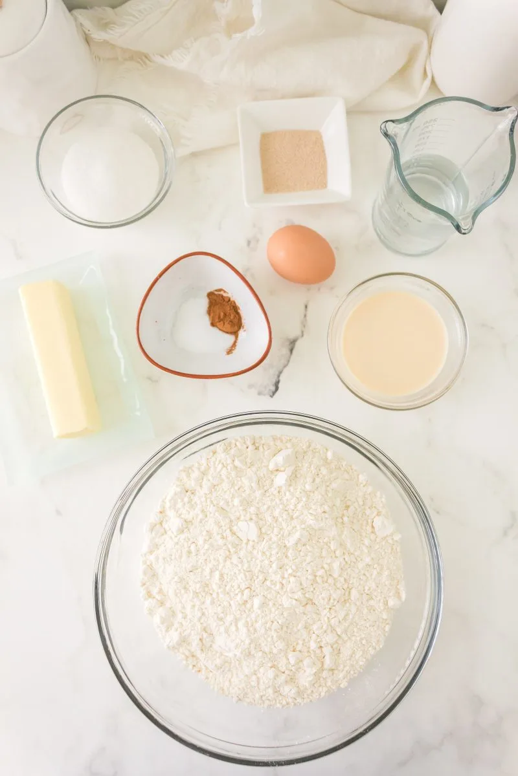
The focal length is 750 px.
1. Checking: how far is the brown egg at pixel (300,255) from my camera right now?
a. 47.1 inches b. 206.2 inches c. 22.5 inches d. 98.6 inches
c. 22.5 inches
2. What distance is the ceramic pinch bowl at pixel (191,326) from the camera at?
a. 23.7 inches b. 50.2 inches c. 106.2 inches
a. 23.7 inches
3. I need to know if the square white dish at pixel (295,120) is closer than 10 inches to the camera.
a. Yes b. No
b. No
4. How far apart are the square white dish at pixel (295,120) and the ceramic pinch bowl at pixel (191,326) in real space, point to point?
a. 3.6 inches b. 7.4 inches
b. 7.4 inches
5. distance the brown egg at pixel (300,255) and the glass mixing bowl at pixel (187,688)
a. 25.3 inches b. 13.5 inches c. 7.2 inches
b. 13.5 inches
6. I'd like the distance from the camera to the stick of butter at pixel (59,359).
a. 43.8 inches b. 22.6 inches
b. 22.6 inches
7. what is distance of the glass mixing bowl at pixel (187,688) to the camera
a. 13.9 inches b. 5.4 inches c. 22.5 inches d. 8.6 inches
c. 22.5 inches
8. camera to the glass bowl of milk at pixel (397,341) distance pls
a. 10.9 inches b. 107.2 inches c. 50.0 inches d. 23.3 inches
d. 23.3 inches
